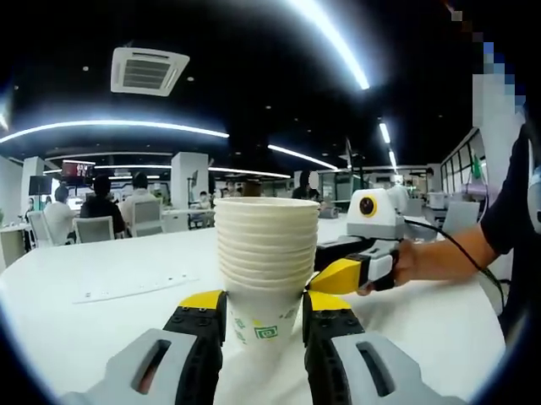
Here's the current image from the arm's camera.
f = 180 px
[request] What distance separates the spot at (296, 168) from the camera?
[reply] 5.50 m
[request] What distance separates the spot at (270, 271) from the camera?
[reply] 0.10 m
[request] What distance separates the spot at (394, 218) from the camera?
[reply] 0.18 m
